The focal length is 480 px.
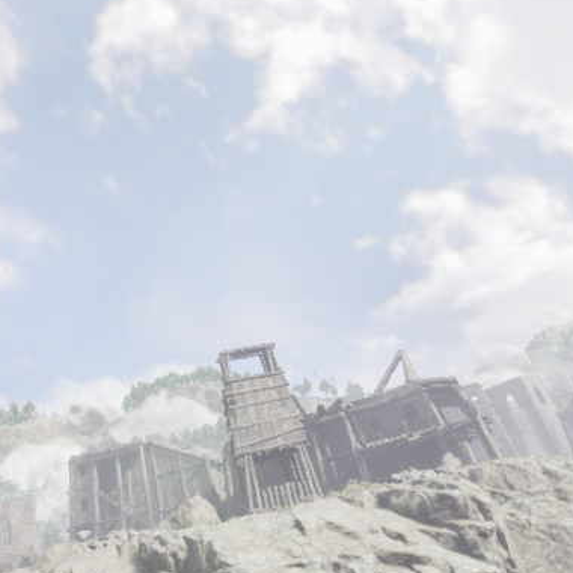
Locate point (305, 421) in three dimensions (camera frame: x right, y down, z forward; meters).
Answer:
(0.95, 9.10, 32.57)

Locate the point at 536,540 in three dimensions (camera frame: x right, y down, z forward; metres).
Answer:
(8.76, 9.24, 18.97)

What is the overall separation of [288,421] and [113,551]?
425 inches

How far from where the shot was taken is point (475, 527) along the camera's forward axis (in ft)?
58.0

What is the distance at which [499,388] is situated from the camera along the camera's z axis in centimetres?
7856

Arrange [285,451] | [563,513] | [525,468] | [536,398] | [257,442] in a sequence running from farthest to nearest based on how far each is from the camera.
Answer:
[536,398] > [285,451] > [257,442] > [525,468] > [563,513]

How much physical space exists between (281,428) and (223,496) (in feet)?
73.0

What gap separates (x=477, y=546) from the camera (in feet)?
57.8

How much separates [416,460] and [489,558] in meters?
13.3

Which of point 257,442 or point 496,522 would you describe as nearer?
point 496,522

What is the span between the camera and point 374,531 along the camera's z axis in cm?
1675

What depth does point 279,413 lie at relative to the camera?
83.8ft

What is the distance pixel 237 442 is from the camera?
965 inches

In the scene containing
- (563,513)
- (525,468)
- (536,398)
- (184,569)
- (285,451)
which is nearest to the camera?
(184,569)

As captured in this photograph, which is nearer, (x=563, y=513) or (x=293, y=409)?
(x=563, y=513)

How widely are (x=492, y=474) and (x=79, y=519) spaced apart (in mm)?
33749

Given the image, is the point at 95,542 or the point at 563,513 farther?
the point at 563,513

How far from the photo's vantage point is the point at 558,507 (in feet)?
64.9

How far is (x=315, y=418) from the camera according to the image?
32.3m

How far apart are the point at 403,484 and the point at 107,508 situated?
32236 millimetres

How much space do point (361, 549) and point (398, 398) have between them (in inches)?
676

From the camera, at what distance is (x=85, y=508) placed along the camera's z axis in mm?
41838

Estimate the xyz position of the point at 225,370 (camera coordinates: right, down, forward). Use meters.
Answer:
(-3.56, 4.77, 26.47)
